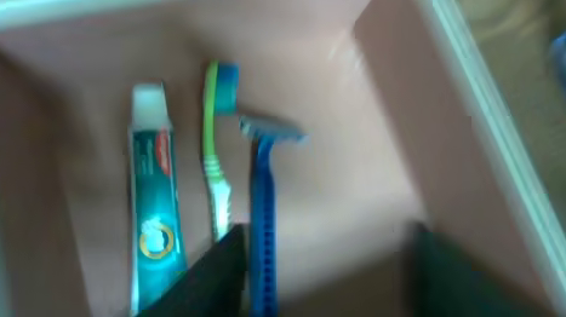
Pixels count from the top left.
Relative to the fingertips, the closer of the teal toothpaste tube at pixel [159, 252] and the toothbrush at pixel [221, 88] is the teal toothpaste tube.
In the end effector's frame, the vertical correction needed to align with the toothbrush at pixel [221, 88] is 2.1 cm down.
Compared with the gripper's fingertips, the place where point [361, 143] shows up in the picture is higher.
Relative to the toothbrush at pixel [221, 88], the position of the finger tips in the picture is lower.
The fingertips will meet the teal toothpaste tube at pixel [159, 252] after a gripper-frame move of 7.5 cm left, 7.3 cm down and 6.4 cm forward.
